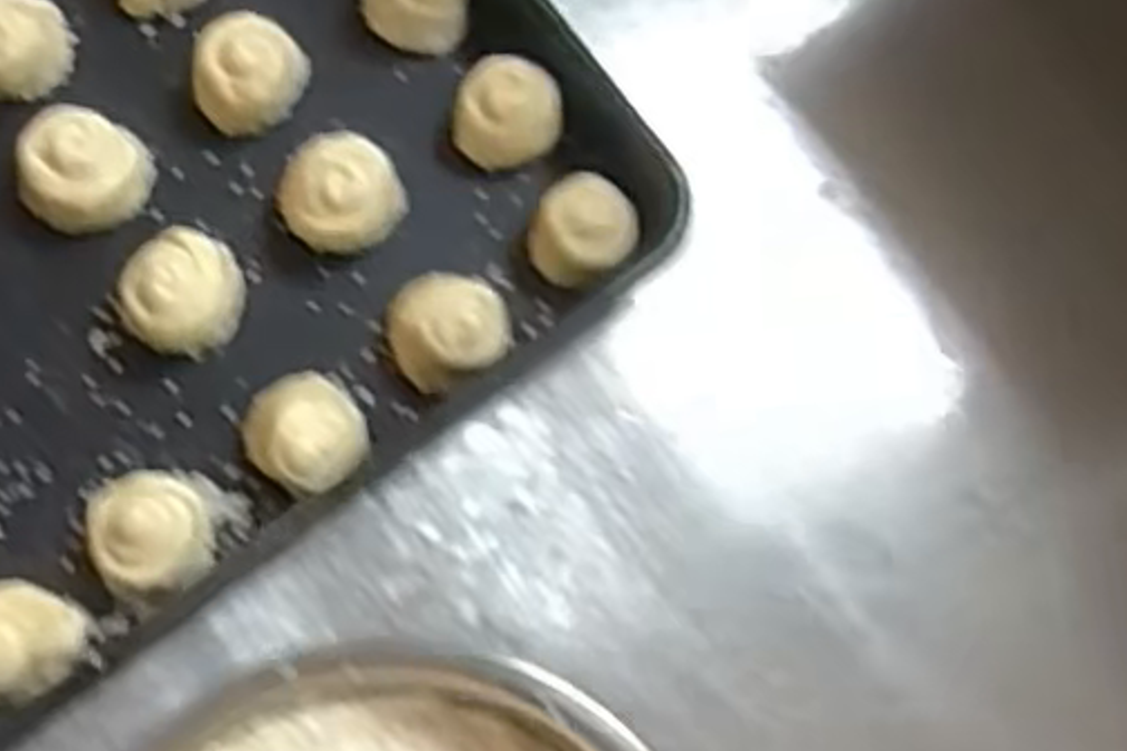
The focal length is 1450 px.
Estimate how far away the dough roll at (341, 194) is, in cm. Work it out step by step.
Endpoints: (274, 195), (406, 195)
Physical span: about 4.8 cm
Span in pixels = 406 - 274 = 132 px
Depth = focal length * physical span / span in pixels = 1450 * 4.8 / 132 = 52.7 cm
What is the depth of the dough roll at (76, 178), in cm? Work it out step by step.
Endpoints: (14, 169), (156, 169)
Physical span: about 5.3 cm
Span in pixels = 156 - 14 = 142 px
Depth = focal length * physical span / span in pixels = 1450 * 5.3 / 142 = 54.1 cm
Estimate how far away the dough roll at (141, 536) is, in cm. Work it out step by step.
Endpoints: (83, 536), (216, 536)
Physical span: about 4.7 cm
Span in pixels = 216 - 83 = 133 px
Depth = focal length * physical span / span in pixels = 1450 * 4.7 / 133 = 51.2 cm
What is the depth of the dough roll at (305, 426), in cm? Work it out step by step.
Endpoints: (241, 436), (370, 436)
Physical span: about 4.6 cm
Span in pixels = 370 - 241 = 129 px
Depth = focal length * physical span / span in pixels = 1450 * 4.6 / 129 = 51.7 cm
